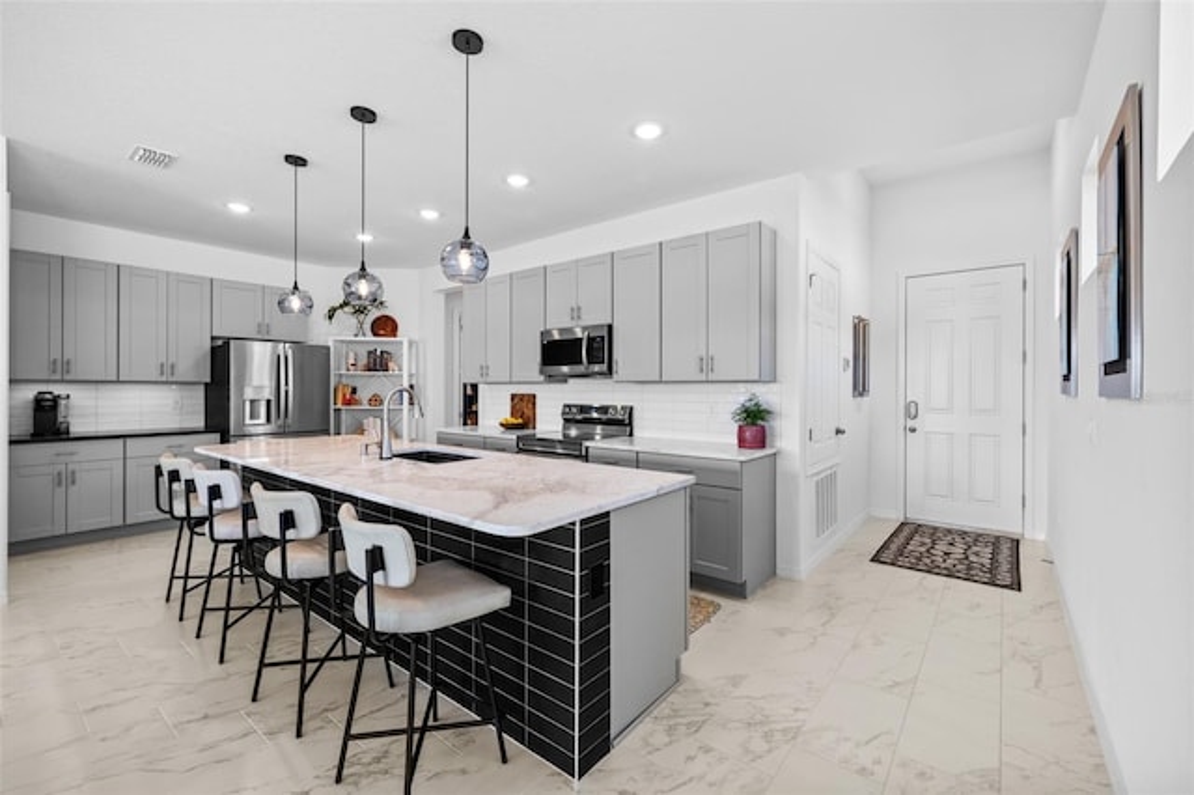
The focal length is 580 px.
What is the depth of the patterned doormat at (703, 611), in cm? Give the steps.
Opposite edges: (692, 593), (692, 634)
Actual span ≈ 23.9 cm
Span in the image = 634 − 593 = 41 px
Distance = focal length × actual span ÷ span in the image = 580 × 23.9 ÷ 41 = 338.1 cm
